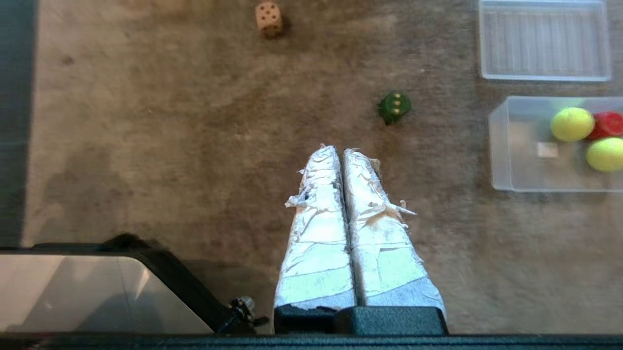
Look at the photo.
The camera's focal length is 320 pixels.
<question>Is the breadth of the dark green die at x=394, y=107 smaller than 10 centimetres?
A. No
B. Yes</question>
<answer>B</answer>
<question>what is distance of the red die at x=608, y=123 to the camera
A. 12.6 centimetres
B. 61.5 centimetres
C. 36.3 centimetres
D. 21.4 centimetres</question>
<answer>B</answer>
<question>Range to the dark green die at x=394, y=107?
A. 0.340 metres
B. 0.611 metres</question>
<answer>B</answer>
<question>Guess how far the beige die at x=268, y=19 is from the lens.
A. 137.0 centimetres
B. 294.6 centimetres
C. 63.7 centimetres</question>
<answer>C</answer>
